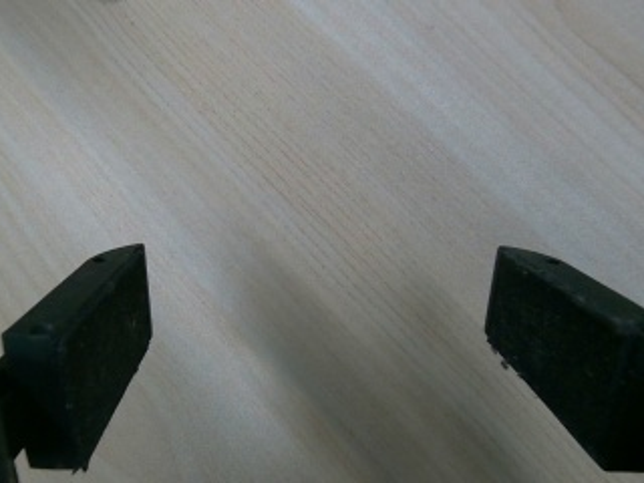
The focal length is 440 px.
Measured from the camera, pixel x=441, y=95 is 13.2 cm away.
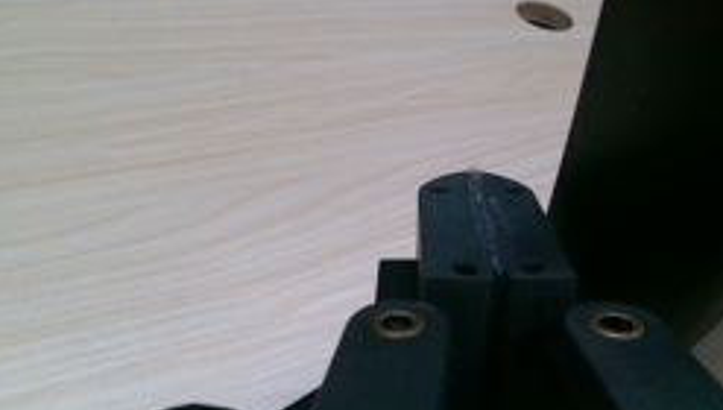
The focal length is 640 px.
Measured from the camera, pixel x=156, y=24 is 43.3 cm away.
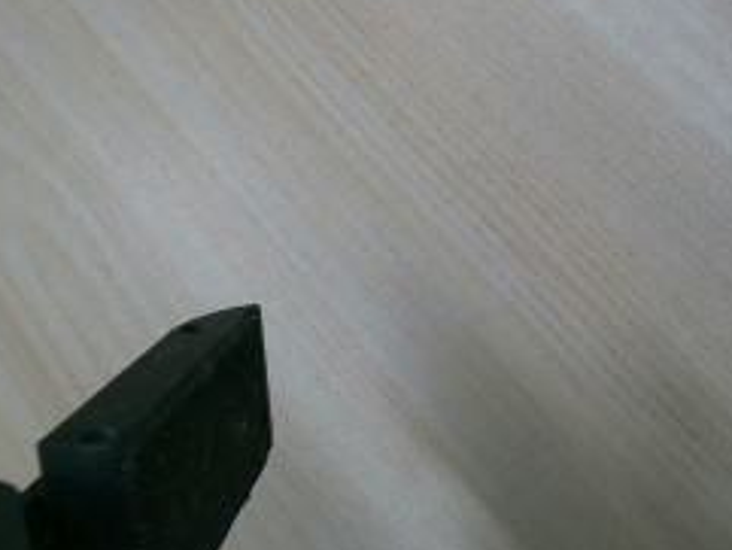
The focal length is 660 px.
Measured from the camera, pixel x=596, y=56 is 13.4 cm away.
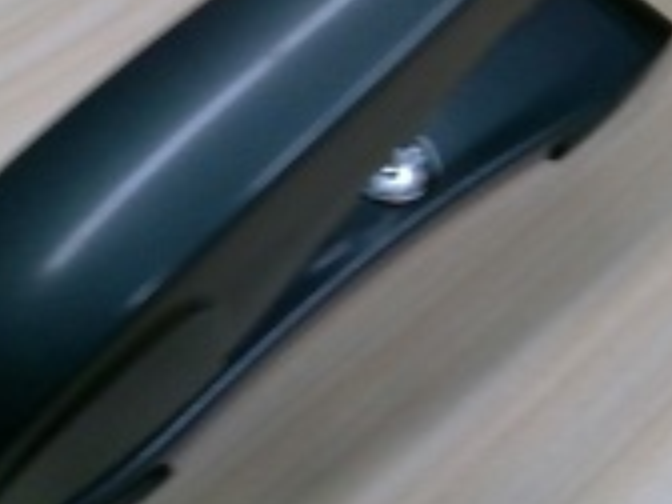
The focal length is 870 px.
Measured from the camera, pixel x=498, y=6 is 15.4 cm away.
